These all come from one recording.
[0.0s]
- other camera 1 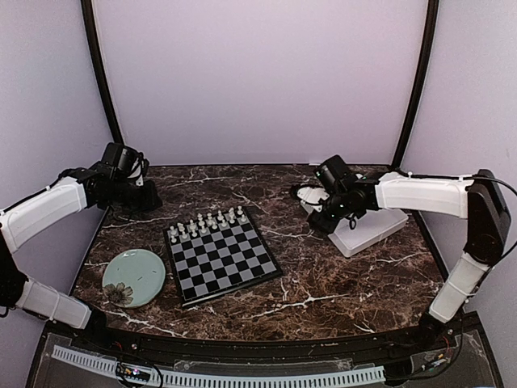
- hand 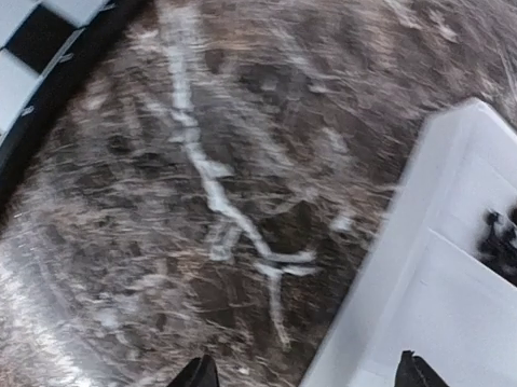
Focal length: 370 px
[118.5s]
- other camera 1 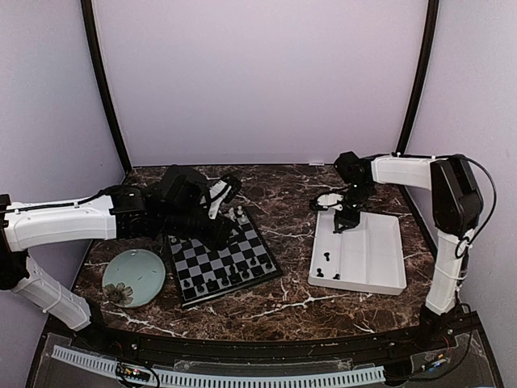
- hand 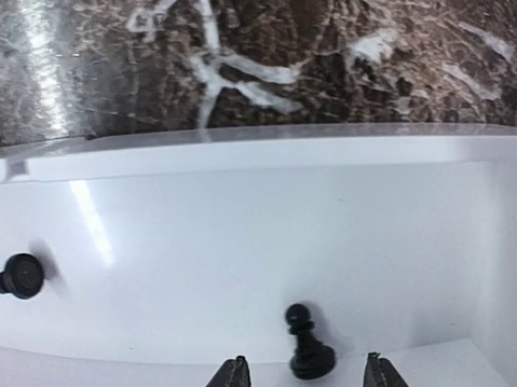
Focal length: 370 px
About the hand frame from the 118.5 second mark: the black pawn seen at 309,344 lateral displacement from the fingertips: right: 1 mm
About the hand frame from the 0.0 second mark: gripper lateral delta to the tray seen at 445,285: right: 91 mm
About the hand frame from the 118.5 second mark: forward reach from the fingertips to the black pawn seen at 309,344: 18 mm
